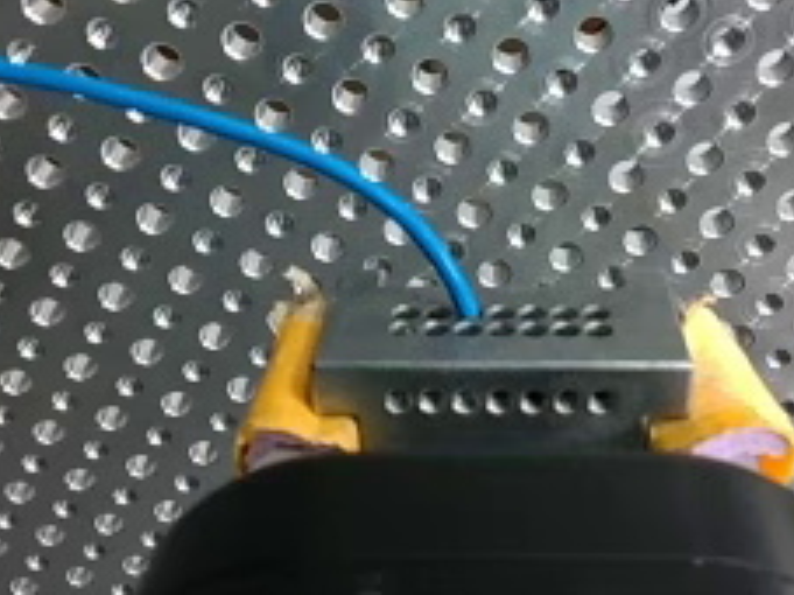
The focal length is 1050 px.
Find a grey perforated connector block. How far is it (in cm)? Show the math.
Location: (543, 376)
Endpoints: (315, 378), (689, 360)
Size in pixels = sqrt((689 - 315)**2 + (378 - 360)**2) = 374 px
Real size ~ 4.0 cm
Distance from the camera = focal length * real size / size in pixels = 1050 * 4.0 / 374 = 11.2 cm
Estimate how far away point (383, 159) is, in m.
0.27
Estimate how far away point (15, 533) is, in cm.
33.2
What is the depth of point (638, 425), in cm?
11.5
